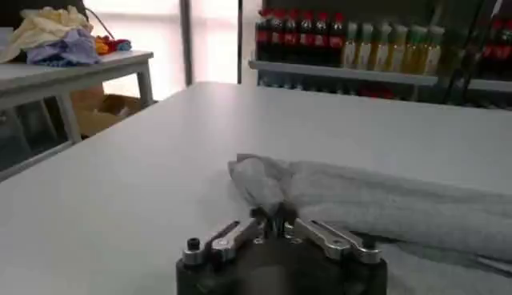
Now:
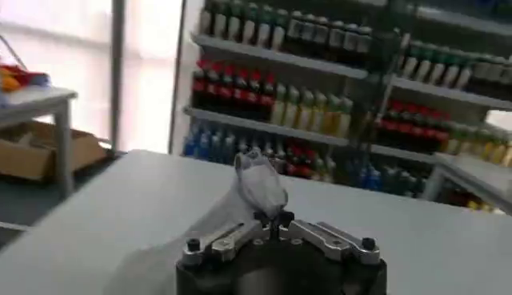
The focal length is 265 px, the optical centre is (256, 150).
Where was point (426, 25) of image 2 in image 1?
out of view
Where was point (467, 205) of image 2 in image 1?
out of view
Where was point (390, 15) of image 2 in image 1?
out of view
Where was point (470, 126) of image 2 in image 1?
out of view
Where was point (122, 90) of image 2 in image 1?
[194, 58]
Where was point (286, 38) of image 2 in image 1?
out of view
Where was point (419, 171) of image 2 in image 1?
out of view
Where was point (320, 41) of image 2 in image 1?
out of view
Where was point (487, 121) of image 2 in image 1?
out of view
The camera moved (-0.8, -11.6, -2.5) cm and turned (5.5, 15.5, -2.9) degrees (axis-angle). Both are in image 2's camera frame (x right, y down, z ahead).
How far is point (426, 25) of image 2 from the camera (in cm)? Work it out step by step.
Same point in image 1: out of view, so can't triangulate
Depth ≈ 139.2 cm
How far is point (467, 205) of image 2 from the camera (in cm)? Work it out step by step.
Same point in image 1: out of view, so can't triangulate
Depth ≈ 151.5 cm
